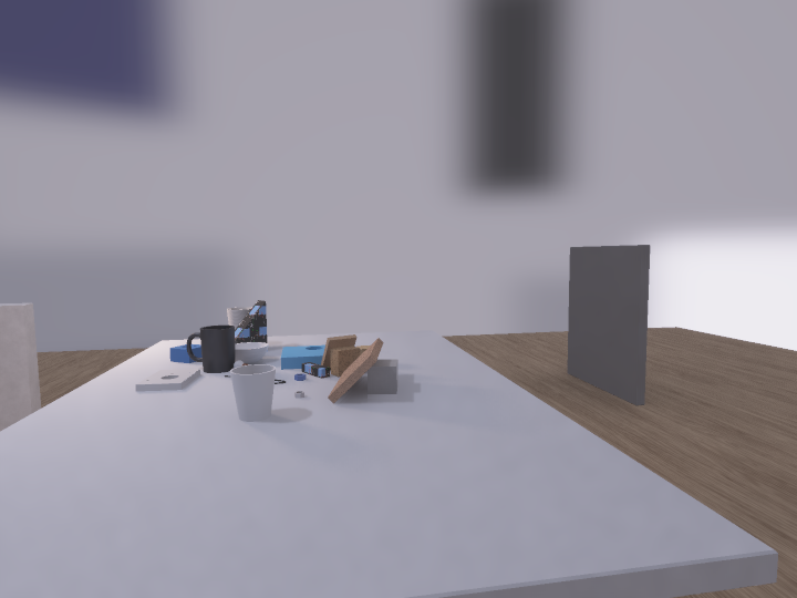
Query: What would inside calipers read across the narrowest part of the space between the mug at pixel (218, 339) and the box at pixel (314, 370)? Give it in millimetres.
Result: approximately 157 mm
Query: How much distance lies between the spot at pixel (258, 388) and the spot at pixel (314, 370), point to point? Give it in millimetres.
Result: approximately 282 mm
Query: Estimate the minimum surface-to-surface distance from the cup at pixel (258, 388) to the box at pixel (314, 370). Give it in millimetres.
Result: approximately 212 mm
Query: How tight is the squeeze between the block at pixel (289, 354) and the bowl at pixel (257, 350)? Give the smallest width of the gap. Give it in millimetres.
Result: approximately 34 mm
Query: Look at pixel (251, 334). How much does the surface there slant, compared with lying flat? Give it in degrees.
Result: approximately 90°
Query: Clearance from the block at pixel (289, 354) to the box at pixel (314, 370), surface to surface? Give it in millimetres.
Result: approximately 24 mm
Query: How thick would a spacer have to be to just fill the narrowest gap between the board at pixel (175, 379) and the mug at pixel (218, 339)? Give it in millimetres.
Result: approximately 16 mm
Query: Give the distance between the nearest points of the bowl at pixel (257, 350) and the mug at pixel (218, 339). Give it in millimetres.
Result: approximately 9 mm
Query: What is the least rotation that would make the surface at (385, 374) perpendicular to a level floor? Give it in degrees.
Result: approximately 0°
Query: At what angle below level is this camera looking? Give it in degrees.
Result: approximately 5°
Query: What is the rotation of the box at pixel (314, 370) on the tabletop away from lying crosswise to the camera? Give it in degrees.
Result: approximately 48°
